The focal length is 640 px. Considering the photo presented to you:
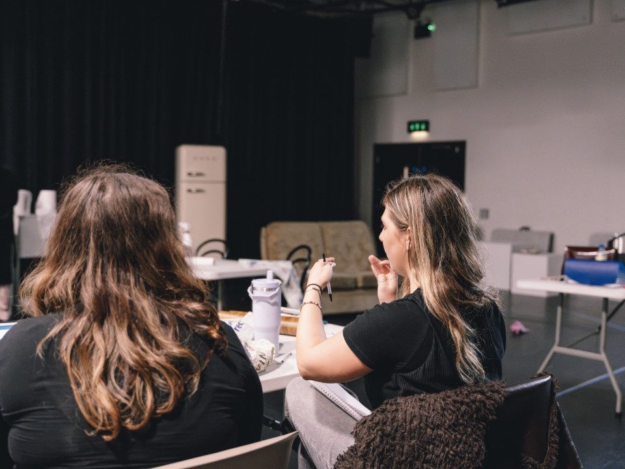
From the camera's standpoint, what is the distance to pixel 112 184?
1.10 m

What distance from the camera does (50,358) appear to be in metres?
1.02

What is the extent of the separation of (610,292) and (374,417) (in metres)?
2.45

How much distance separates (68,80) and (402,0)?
4953mm

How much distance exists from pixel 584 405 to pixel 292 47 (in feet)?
22.2

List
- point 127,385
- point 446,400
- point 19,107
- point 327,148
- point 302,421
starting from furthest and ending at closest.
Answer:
point 327,148
point 19,107
point 302,421
point 446,400
point 127,385

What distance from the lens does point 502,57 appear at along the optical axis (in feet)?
28.6

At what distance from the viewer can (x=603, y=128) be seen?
7902 mm

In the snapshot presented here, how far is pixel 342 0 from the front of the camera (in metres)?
8.86

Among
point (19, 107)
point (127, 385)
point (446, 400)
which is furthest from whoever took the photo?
point (19, 107)

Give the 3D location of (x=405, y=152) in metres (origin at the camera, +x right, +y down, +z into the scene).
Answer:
(1.41, -1.26, 9.74)

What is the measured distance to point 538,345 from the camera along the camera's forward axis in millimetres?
5168

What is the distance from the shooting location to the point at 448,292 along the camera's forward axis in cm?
156

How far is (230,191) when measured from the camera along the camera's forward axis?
29.0 feet

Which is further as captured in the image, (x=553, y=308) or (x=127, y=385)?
(x=553, y=308)

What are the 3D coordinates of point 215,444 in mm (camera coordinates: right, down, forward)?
(-167, 360, 1096)

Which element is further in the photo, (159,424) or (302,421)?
(302,421)

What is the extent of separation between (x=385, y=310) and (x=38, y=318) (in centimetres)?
77

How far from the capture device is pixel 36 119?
6.94 meters

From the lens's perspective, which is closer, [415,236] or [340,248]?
[415,236]

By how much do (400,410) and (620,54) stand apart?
768cm

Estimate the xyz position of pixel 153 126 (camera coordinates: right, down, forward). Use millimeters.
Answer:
(-1965, -1338, 7887)

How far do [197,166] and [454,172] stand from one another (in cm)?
380
